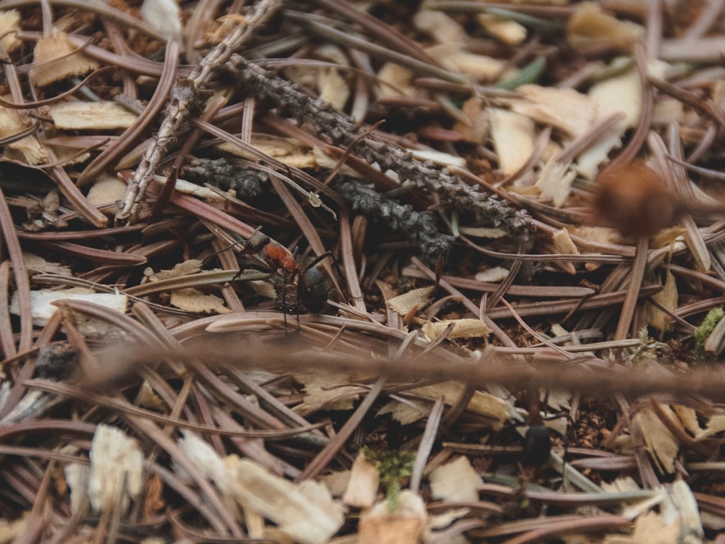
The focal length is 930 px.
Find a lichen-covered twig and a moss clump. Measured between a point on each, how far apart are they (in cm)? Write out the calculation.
Lichen-covered twig: pixel (377, 148), depth ≈ 8.0 cm
Moss clump: pixel (392, 470), depth ≈ 6.8 cm
Gap in the image plane ≈ 2.5 cm
Depth gap = 8.0 - 6.8 = 1.2 cm
Total distance = sqrt(gap in the image plane^2 + depth gap^2) = sqrt(2.5^2 + 1.2^2) = 2.8 cm
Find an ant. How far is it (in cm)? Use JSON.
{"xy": [292, 276], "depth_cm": 7.6}
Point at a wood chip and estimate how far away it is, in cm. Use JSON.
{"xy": [91, 115], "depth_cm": 8.1}
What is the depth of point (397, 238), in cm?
8.2
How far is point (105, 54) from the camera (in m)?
0.084
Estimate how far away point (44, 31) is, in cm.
8.5
